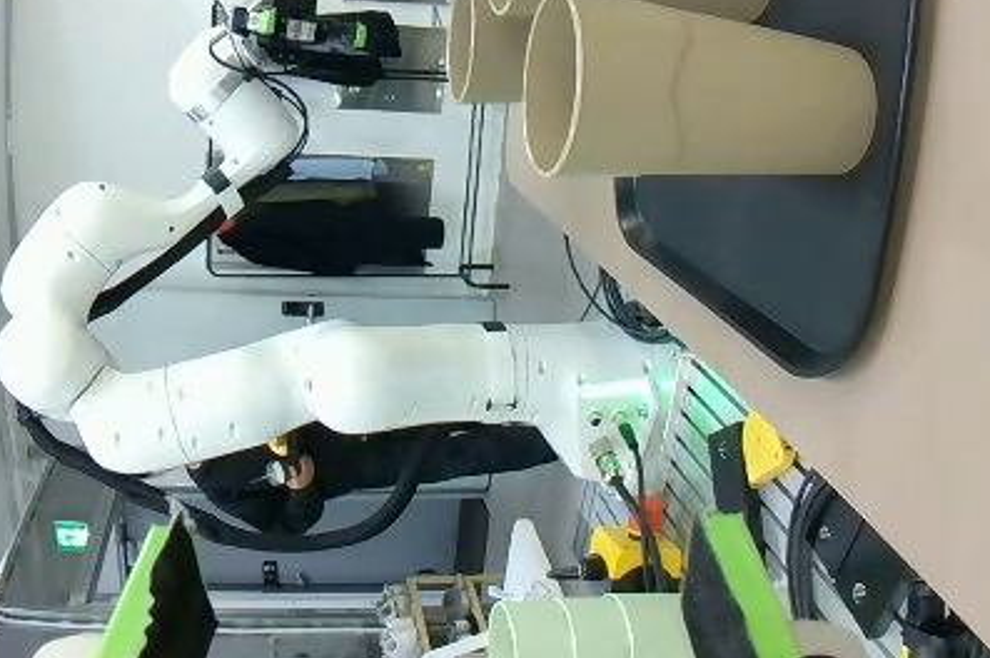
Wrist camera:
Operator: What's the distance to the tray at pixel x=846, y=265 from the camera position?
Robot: 41.7 cm
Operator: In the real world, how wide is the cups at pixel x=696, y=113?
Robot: 7.3 cm
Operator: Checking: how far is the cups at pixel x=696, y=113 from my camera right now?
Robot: 37.4 cm
